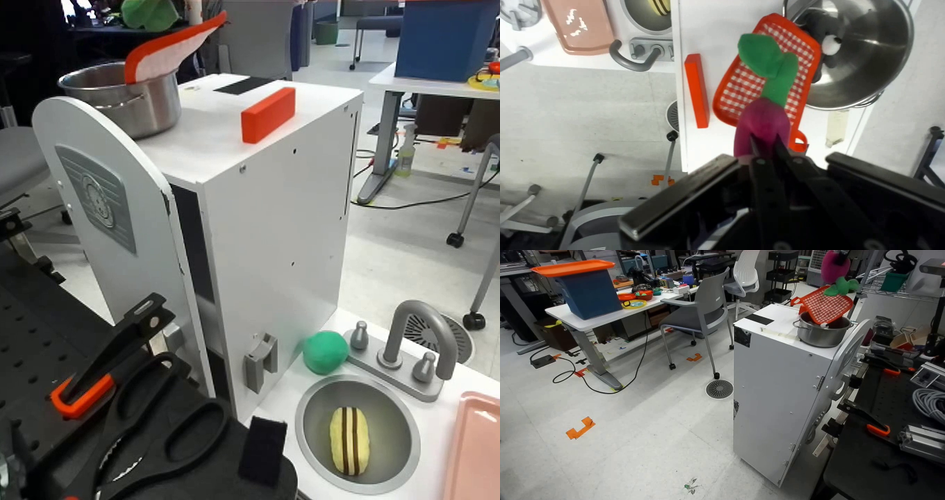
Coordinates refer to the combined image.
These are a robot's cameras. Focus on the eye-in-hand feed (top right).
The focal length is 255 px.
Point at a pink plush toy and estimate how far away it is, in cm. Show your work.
Pixel: (762, 118)
Edges: (734, 137), (786, 116)
Apparent size = √((786 − 734)² + (137 − 116)²) = 56 px
Real size ≈ 3.8 cm
Distance = focal length × real size ÷ apparent size = 255 × 3.8 ÷ 56 = 17.3 cm
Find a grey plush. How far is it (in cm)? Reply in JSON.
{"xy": [822, 28], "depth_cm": 25.4}
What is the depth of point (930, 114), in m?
1.25
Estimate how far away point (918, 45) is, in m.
1.07
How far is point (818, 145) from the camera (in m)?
0.36
